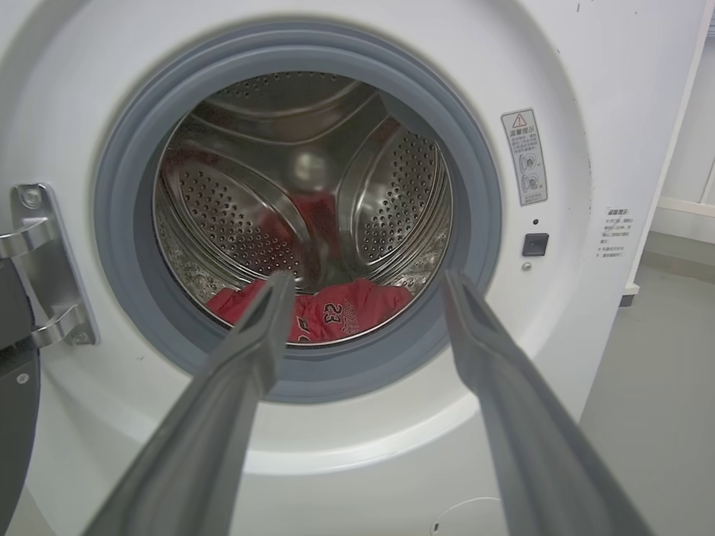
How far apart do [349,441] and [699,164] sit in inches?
69.58

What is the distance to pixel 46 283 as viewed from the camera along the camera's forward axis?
30.7cm

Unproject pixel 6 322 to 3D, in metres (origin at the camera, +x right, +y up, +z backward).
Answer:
(-0.244, -0.038, -0.262)

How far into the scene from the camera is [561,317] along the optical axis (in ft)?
1.179

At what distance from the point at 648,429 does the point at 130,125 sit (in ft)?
3.205

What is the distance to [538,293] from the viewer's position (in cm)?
36.6

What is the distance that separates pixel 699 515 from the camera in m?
0.560

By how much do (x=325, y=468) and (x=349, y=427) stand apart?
0.171 feet

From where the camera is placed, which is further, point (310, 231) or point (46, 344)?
point (310, 231)

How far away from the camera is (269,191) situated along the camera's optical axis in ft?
2.288

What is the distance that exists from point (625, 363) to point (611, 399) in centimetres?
15.9

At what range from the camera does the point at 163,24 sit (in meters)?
0.245

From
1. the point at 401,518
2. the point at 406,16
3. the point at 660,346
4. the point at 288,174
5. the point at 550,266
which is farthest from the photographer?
the point at 660,346

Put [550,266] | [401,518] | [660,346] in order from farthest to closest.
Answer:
[660,346] > [401,518] > [550,266]

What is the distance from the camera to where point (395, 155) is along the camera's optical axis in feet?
2.265

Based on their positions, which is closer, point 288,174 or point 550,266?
point 550,266

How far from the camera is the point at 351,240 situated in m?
0.755

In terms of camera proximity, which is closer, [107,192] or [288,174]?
[107,192]

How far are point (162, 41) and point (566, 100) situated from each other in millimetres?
297

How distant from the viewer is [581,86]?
0.877 feet

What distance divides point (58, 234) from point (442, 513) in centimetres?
52.4

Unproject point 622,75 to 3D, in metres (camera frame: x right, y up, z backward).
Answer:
(0.203, 0.148, -0.267)

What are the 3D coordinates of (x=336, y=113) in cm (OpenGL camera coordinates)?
(-3.7, 26.9, -64.1)
